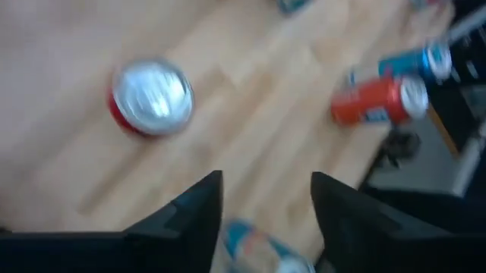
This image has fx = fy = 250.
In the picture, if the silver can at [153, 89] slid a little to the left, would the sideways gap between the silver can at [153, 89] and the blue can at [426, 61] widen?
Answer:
yes
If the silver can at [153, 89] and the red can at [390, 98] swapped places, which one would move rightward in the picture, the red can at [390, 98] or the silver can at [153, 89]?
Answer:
the silver can
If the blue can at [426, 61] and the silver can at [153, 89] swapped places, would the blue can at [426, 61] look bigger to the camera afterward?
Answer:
yes
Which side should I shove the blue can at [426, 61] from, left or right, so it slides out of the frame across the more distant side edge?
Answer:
right
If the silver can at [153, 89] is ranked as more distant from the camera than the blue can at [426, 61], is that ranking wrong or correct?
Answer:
wrong
